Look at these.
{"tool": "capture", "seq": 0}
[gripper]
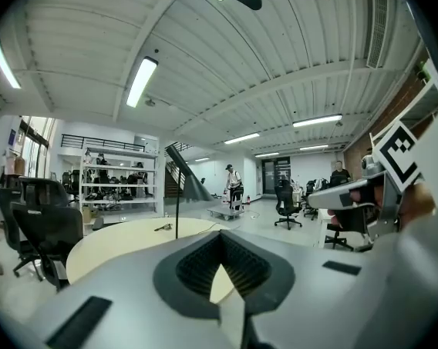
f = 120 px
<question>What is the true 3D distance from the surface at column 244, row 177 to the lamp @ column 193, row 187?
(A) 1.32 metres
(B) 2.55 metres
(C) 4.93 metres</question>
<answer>(C)</answer>
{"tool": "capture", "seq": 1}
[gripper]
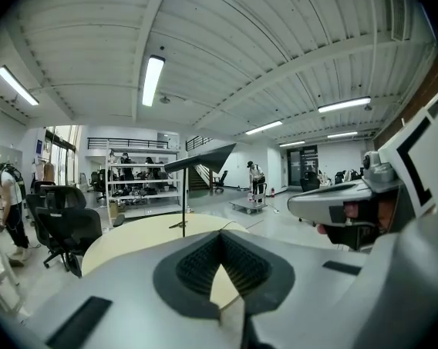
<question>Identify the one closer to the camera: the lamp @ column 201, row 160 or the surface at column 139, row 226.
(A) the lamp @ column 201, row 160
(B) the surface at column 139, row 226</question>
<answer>(A)</answer>
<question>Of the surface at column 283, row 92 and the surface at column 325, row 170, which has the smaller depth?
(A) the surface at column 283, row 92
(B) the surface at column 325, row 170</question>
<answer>(A)</answer>
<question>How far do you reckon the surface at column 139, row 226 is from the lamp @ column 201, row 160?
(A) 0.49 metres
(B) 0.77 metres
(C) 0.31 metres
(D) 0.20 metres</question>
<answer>(B)</answer>
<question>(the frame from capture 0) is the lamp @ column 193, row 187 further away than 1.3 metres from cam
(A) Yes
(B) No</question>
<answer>(B)</answer>
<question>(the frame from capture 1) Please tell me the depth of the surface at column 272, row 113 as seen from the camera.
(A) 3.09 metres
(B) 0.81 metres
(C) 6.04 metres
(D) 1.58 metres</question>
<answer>(A)</answer>
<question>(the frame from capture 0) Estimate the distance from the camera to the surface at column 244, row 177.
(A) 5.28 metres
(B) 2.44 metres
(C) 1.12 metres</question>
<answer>(A)</answer>
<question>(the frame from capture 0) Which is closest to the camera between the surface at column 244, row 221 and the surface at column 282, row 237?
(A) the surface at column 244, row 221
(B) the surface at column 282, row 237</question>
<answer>(B)</answer>
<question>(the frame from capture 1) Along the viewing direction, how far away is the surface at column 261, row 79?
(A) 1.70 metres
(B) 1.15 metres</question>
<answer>(A)</answer>
